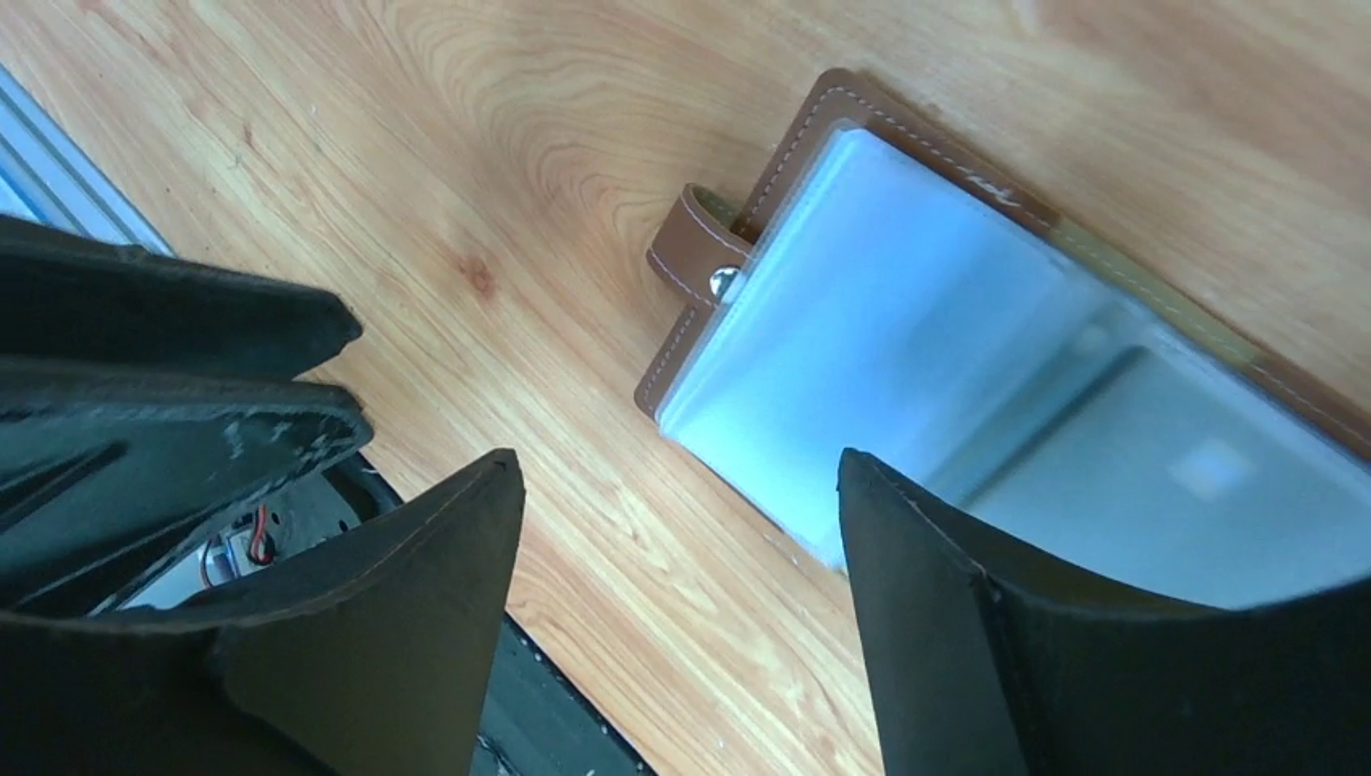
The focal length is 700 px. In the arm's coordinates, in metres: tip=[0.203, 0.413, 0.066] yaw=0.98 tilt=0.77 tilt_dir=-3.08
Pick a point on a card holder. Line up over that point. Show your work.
Card holder: at (915, 324)
Spot straight below the gripper: (718, 425)
Gap right in the image ≈ 0.045 m
Gap up in the image ≈ 0.029 m
Image right, in the arm's axes = (cos(yaw), sin(yaw)) = (cos(0.98), sin(0.98)) = (0.557, 0.830)
Image up, in the arm's axes = (-sin(yaw), cos(yaw)) = (-0.830, 0.557)
Move = gap right * image right + gap up * image up = 0.045 * (0.557, 0.830) + 0.029 * (-0.830, 0.557) = (0.001, 0.054) m
Goal = tip + move = (0.203, 0.413) + (0.001, 0.054) = (0.204, 0.467) m
Distance to move = sqrt(0.001^2 + 0.054^2) = 0.054 m
Lined up before moving (within 0.02 m)? 0.054 >= 0.02, so no
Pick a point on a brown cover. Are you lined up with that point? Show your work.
Brown cover: at (697, 246)
Spot straight below the gripper: (718, 425)
Gap right in the image ≈ -0.007 m
Gap up in the image ≈ 0.043 m
Image right, in the arm's axes = (cos(yaw), sin(yaw)) = (cos(0.98), sin(0.98)) = (0.557, 0.830)
Image up, in the arm's axes = (-sin(yaw), cos(yaw)) = (-0.830, 0.557)
Move = gap right * image right + gap up * image up = -0.007 * (0.557, 0.830) + 0.043 * (-0.830, 0.557) = (-0.040, 0.018) m
Goal = tip + move = (0.203, 0.413) + (-0.040, 0.018) = (0.163, 0.431) m
Distance to move = sqrt((-0.040)^2 + 0.018^2) = 0.044 m
Lined up (within 0.02 m)? 0.044 >= 0.02, so no
